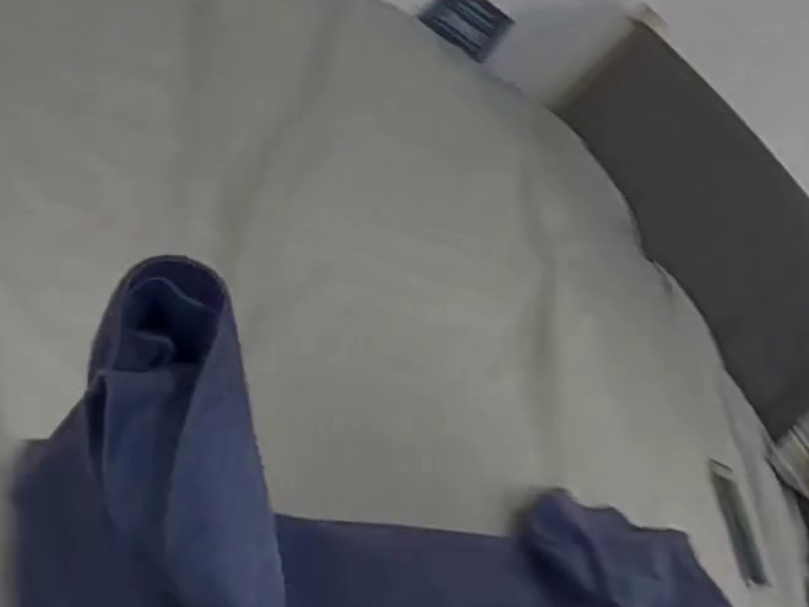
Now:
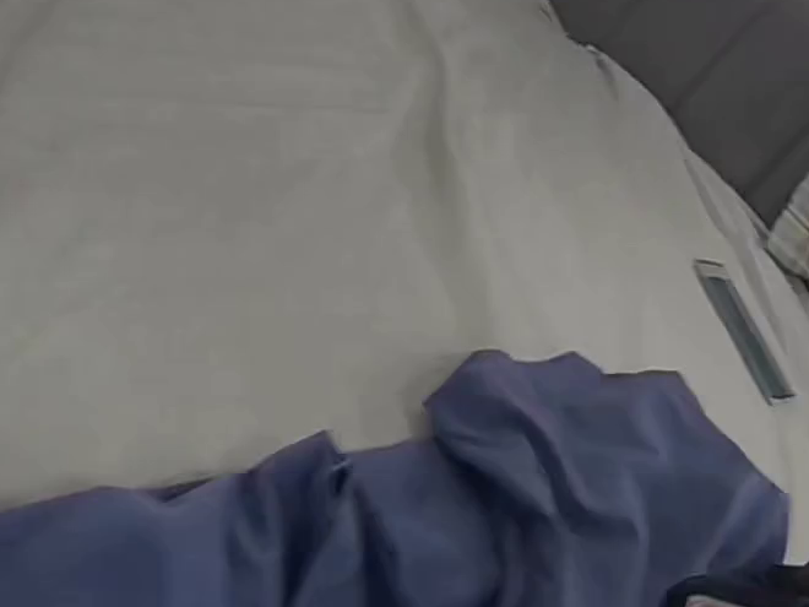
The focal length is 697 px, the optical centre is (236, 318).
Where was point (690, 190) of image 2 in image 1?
[718, 405]
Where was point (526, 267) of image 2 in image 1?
[588, 439]
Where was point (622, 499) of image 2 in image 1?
[636, 605]
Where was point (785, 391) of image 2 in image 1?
[761, 578]
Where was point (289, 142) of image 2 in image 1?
[448, 311]
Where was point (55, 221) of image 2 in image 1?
[314, 332]
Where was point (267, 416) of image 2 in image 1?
[428, 495]
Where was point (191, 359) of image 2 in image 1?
[389, 447]
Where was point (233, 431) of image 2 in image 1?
[409, 499]
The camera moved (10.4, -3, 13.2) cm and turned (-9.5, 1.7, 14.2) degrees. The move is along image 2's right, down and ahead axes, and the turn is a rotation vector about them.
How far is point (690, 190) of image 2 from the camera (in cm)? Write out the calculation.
In image 1: (718, 405)
Lens distortion: too large to triangulate
Depth by eye ≈ 69.3 cm
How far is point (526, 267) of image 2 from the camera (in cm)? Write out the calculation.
In image 1: (588, 439)
Lens distortion: too large to triangulate
Depth by eye ≈ 44.1 cm
